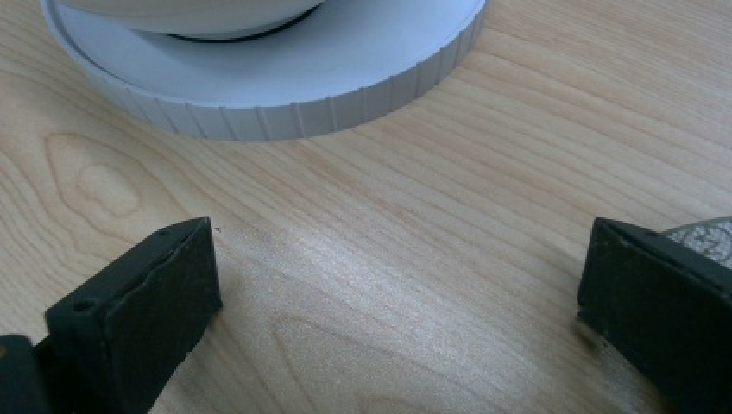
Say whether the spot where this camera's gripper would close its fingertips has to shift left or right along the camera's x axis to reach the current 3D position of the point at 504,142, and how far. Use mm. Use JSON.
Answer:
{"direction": "right", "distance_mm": 35}

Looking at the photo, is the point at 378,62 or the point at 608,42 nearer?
the point at 378,62

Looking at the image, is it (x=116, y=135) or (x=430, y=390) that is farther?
(x=116, y=135)

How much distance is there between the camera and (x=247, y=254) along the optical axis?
0.10 meters

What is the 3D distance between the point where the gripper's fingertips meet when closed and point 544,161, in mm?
50

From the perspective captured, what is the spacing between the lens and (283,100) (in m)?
0.11

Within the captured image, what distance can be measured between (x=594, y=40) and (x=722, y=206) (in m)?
0.07

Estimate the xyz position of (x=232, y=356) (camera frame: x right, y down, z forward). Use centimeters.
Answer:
(-3.2, 3.6, 8.9)

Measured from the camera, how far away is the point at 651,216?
0.345ft

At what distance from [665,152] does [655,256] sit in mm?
68

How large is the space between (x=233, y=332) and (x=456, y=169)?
7.5cm

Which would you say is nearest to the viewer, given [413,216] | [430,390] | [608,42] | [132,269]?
[132,269]

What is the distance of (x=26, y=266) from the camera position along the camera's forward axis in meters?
0.10

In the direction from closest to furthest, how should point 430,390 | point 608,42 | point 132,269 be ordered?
point 132,269 → point 430,390 → point 608,42

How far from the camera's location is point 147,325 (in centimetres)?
5.9

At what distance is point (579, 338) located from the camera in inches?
3.55

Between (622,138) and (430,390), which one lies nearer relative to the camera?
(430,390)

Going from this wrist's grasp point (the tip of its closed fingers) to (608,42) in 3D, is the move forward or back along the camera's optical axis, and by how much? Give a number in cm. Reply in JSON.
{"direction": "forward", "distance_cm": 2.5}

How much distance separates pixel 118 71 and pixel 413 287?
0.11 meters

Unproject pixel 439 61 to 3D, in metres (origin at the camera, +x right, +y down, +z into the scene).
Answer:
(0.024, -0.046, 0.119)

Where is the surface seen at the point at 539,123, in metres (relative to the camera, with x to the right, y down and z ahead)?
(0.056, -0.027, 0.120)

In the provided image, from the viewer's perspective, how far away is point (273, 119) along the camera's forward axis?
0.361ft

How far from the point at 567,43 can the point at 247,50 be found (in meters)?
0.11

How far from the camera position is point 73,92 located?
0.13 meters

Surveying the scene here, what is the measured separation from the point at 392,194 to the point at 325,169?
0.02m

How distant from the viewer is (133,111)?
118 millimetres

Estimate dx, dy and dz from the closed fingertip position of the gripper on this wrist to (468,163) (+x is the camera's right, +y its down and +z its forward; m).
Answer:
(0.022, -0.020, 0.001)
